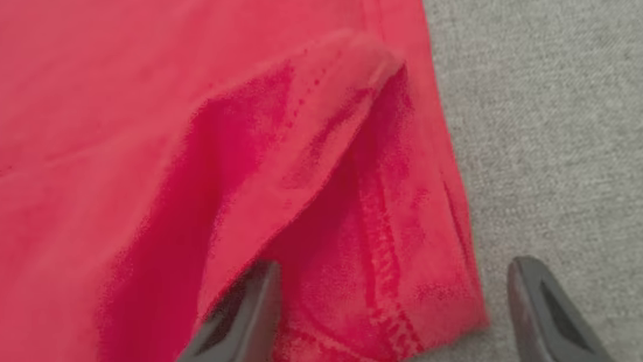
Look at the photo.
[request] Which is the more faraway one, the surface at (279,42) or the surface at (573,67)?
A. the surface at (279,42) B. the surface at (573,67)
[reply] A.
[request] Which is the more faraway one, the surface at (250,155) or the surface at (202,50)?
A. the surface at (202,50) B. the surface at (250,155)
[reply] A.
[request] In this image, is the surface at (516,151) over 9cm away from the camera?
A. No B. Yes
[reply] B.
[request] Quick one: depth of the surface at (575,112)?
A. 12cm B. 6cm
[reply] A.
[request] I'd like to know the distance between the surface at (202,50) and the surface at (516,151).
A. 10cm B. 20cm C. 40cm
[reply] A.
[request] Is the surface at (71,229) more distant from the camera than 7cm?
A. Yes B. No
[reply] A.
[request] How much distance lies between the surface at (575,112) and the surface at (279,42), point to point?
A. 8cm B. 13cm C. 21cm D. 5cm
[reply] A.
